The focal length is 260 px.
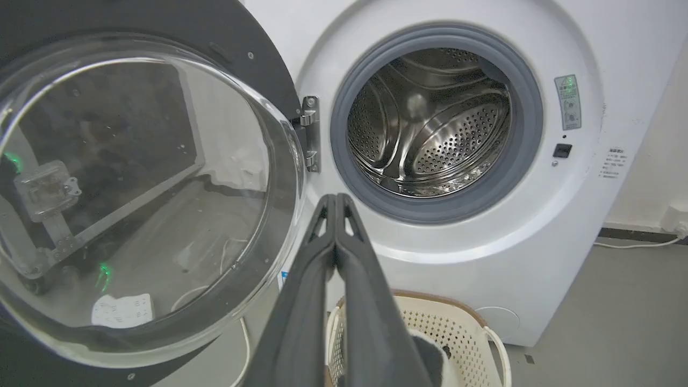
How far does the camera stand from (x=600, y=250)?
34.38 inches

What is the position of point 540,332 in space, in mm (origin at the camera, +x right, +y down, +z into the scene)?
(429, 312, 538)

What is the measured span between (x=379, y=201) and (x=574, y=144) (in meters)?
0.322

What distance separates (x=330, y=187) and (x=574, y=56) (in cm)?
42.0

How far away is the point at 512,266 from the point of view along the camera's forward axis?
477mm

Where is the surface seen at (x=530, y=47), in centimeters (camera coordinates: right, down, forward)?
(26.1, -19.3, 34.5)

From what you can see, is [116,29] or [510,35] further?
[510,35]

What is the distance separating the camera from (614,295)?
70.3cm

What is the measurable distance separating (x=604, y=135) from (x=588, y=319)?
0.582 metres

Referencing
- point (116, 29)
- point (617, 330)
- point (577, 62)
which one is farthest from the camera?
point (617, 330)

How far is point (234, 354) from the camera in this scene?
1.933 ft

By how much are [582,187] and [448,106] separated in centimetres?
42.8

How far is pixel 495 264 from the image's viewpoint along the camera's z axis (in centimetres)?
48.3

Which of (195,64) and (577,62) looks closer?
(195,64)

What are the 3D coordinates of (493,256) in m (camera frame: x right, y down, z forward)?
(0.283, 0.128, 0.477)

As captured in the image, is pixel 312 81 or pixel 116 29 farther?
pixel 312 81

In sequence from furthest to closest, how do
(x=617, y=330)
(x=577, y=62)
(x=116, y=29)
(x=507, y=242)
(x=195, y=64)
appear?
(x=617, y=330), (x=507, y=242), (x=577, y=62), (x=195, y=64), (x=116, y=29)

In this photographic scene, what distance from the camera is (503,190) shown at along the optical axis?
0.438m

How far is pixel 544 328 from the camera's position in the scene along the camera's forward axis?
528 millimetres

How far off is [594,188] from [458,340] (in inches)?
14.78

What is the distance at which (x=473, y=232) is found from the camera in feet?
1.589

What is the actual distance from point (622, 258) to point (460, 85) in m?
0.834

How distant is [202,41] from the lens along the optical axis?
255 mm
